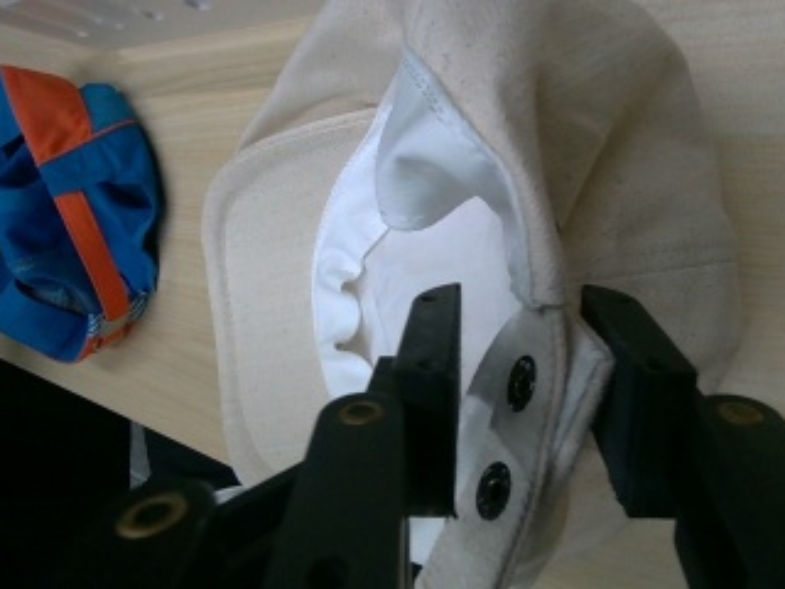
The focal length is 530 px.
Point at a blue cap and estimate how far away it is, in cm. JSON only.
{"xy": [67, 209], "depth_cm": 29.4}
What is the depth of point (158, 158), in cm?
31.7
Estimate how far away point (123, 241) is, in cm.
31.4
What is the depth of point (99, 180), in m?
0.298
